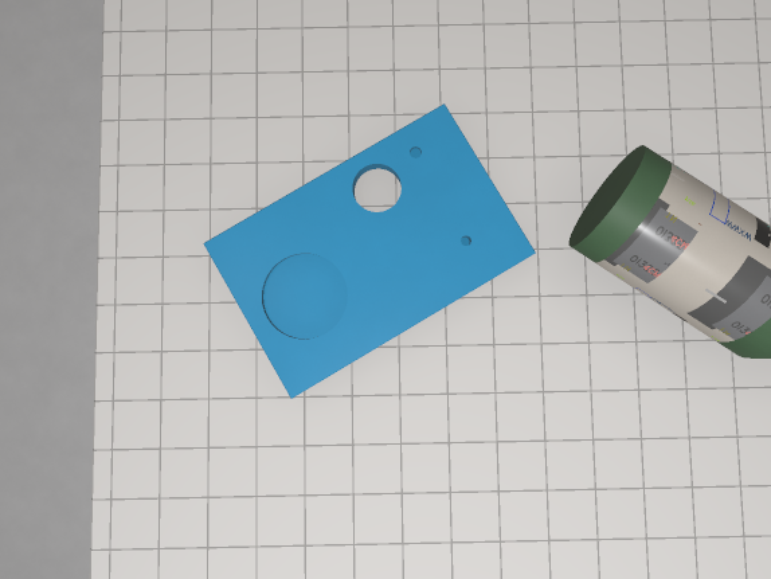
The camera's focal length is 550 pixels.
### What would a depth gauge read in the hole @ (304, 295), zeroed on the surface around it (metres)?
0.004

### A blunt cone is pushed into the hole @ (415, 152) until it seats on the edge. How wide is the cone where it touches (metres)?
0.007

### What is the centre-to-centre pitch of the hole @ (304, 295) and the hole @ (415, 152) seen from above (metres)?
0.102

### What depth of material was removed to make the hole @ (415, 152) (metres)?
0.004

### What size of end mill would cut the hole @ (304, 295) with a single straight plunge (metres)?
0.048

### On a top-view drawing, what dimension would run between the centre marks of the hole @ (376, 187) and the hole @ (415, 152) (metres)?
0.030

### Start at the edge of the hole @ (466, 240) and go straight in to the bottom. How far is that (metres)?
0.008

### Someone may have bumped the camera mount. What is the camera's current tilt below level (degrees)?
87

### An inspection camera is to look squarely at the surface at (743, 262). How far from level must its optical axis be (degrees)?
87

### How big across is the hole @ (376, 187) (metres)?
0.028

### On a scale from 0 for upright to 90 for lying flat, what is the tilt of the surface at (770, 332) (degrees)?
49

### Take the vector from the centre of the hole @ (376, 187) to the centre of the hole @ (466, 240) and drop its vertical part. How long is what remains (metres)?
0.058

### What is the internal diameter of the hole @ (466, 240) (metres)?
0.006

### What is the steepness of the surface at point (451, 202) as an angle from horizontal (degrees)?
0

